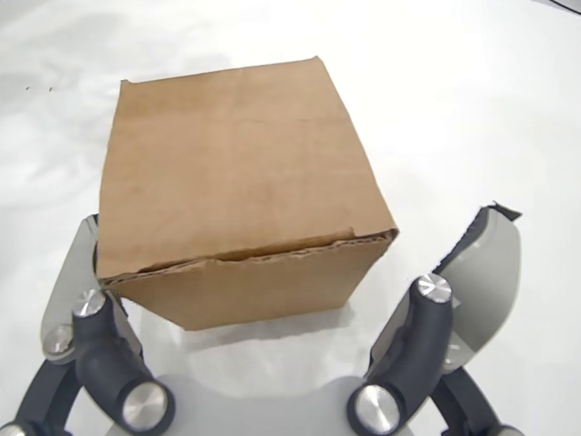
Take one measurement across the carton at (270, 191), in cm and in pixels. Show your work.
True span ≈ 8.2 cm
Edge pixels: (99, 213), (375, 178)
Span in pixels = sqrt((375 - 99)^2 + (213 - 178)^2) = 278 px
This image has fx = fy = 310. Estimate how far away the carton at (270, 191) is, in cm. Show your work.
Depth = focal length * true span / span in pixels = 310 * 8.2 / 278 = 9.1 cm
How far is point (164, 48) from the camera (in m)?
0.276
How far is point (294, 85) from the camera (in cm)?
11.6
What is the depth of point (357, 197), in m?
0.091
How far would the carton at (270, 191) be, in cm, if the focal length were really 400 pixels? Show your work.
Depth = focal length * true span / span in pixels = 400 * 8.2 / 278 = 11.8 cm
